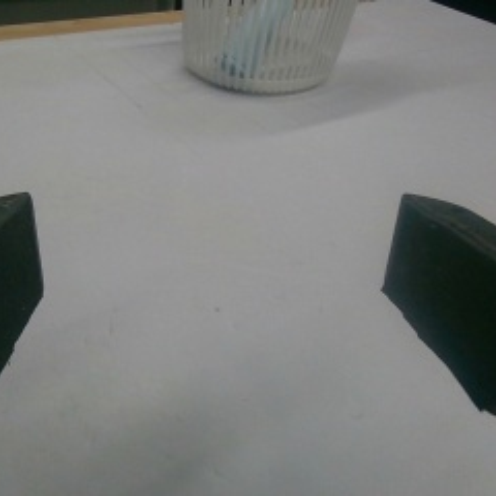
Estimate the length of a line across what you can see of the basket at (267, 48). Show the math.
Physical size ≈ 12.2 cm
Edge pixels: (182, 47), (342, 47)
Apparent size = 342 - 182 = 160 px
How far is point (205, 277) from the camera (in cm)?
19.2
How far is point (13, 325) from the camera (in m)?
0.091
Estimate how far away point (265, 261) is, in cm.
20.3
